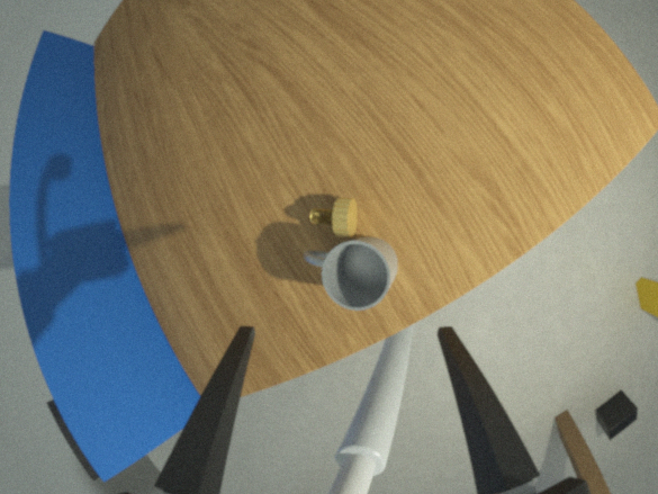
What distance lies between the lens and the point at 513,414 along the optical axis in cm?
99.2

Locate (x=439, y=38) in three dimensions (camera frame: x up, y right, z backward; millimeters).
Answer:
(293, 158, -281)

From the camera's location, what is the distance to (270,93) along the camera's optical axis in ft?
1.231

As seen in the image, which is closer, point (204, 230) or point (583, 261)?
point (204, 230)

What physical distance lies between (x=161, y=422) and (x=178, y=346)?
0.592 ft

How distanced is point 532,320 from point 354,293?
1.126m

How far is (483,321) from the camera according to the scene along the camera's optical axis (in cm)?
104.1

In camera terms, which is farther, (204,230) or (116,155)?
(116,155)

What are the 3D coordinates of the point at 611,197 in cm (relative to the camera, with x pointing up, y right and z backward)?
(22.7, 132.7, -75.6)

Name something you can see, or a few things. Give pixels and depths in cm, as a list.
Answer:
- bolt (341, 217): 30.8 cm
- mug (357, 271): 35.2 cm

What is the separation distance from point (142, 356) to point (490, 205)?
2.278ft

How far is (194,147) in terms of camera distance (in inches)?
17.26

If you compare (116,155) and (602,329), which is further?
(602,329)

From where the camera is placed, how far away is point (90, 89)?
24.74 inches

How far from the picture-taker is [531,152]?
262 mm

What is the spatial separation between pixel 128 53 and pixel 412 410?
1923 millimetres

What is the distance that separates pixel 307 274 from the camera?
38.1cm

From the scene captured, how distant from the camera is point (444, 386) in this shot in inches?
44.00
